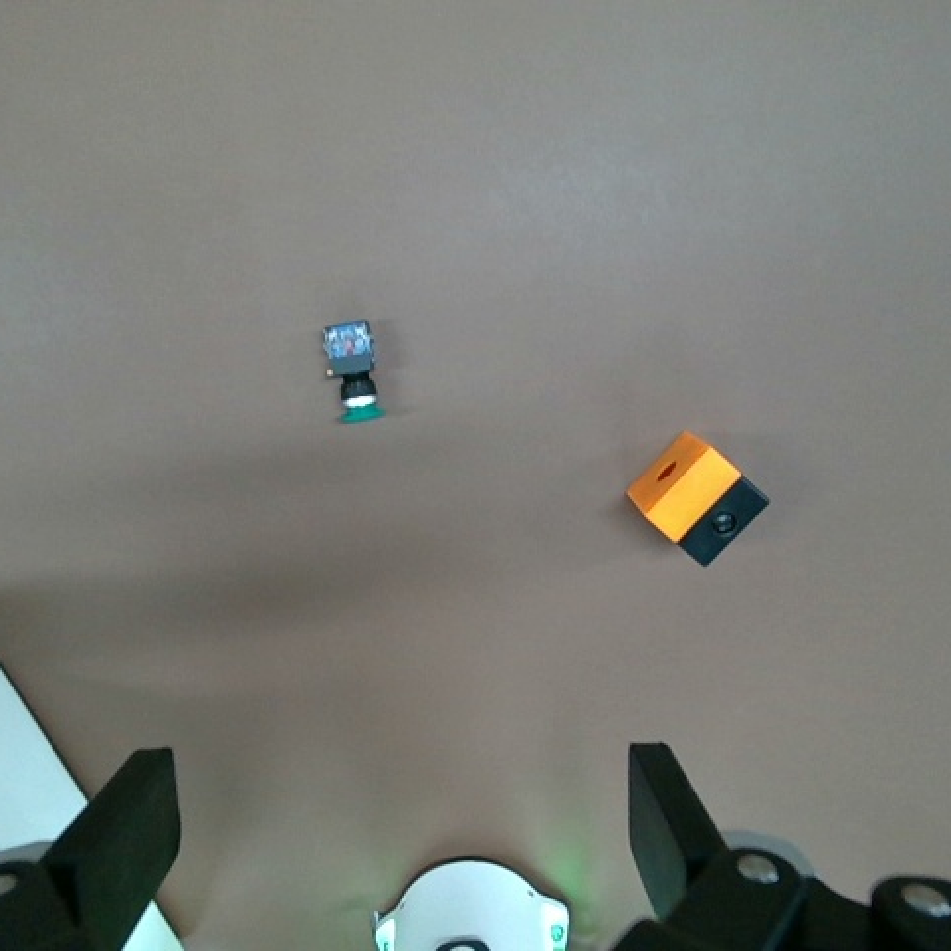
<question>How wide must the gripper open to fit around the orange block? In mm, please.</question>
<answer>Looks like 72 millimetres.</answer>
